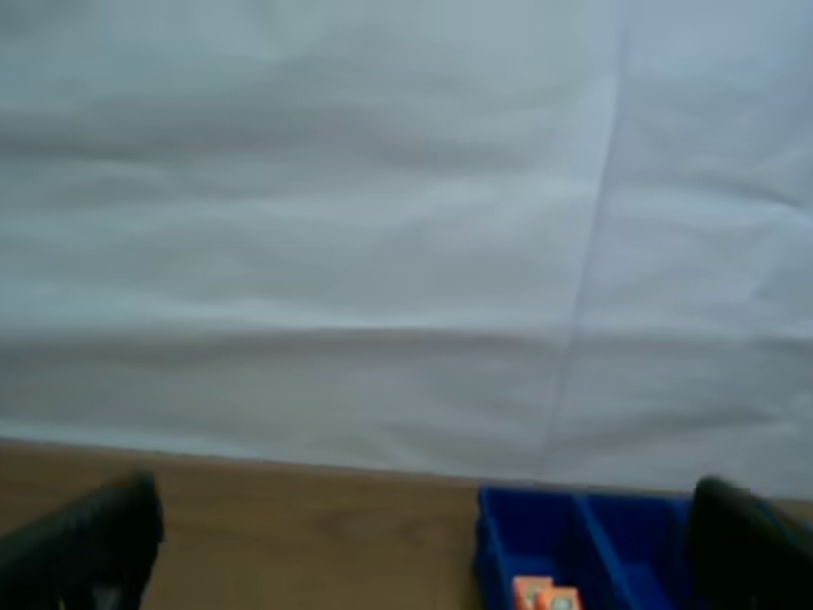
In the left-right direction, how far is the blue tray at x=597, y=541 from the fingers (centimeters)?
13.8 cm right

Determine, in the wrist camera frame, whether the TCP must shift up or down to point straight at the blue tray.
down

Is the blue tray still farther away than 20 cm along the line the tool tip is pointing?
yes

